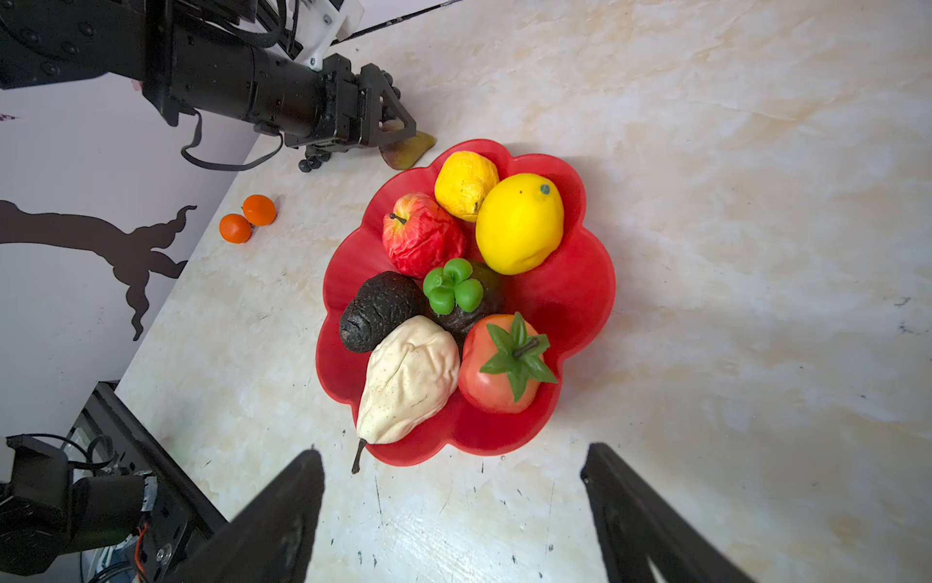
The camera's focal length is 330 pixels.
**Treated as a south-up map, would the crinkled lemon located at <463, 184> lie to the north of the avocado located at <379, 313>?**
no

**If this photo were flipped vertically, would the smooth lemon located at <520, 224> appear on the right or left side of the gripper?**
right

